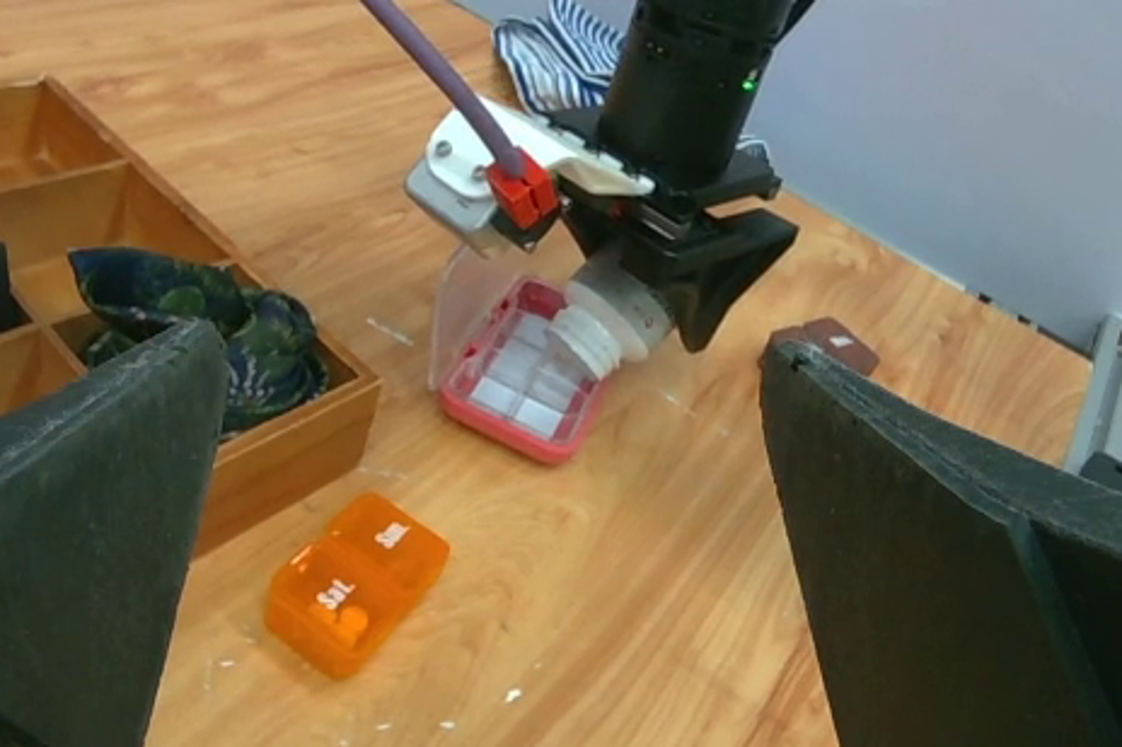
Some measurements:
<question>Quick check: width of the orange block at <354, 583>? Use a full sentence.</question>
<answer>The orange block at <354, 583> has a width of 0.039 m.</answer>
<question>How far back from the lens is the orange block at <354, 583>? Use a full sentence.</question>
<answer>Looking through the camera, the orange block at <354, 583> is about 0.316 m away.</answer>
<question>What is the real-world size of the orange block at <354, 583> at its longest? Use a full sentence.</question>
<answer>The overall length of the orange block at <354, 583> works out to 0.058 m.</answer>
